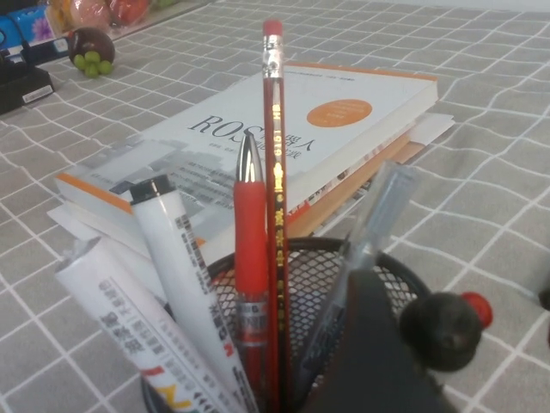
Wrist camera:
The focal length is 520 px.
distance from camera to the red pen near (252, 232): 0.177 m
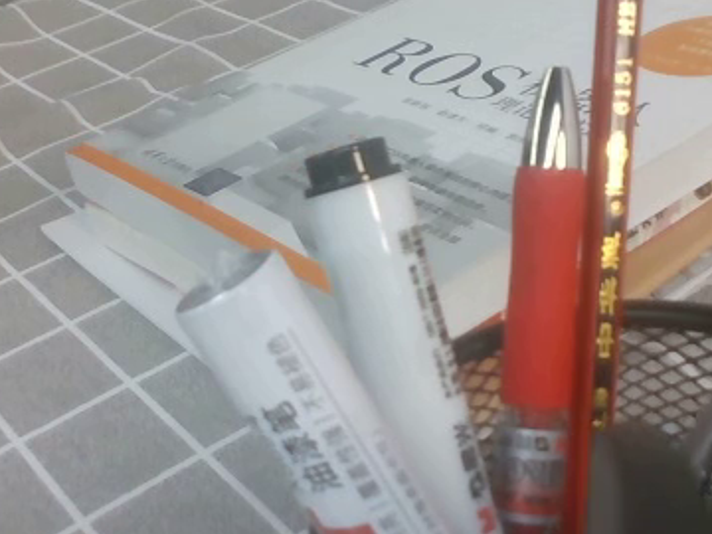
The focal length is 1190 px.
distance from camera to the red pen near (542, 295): 0.188 m
